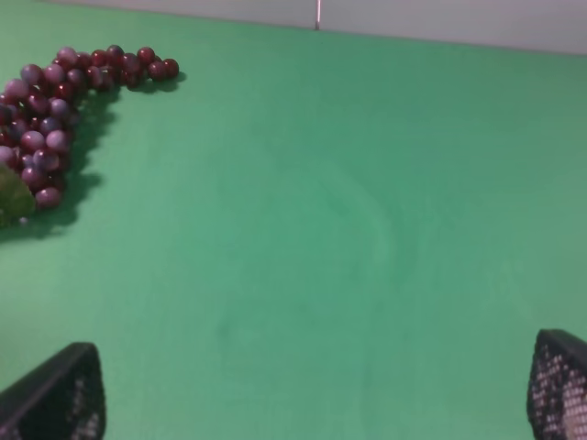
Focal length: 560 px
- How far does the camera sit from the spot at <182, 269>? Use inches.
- 17.4 inches from the camera.
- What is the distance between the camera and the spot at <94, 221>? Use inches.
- Around 18.6 inches.
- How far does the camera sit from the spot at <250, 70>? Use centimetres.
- The depth is 61.2 centimetres.
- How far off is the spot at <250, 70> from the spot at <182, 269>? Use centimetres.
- Roughly 26.9 centimetres.
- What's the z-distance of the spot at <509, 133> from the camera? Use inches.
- It's 22.0 inches away.
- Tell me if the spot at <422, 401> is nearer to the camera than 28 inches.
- Yep.
